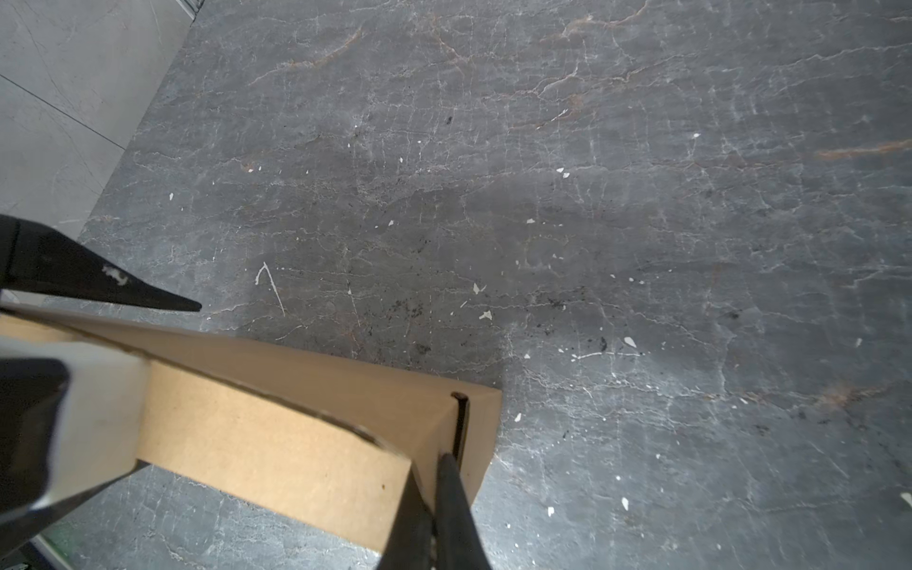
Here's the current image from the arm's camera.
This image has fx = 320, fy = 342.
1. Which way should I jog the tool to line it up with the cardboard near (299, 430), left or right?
left
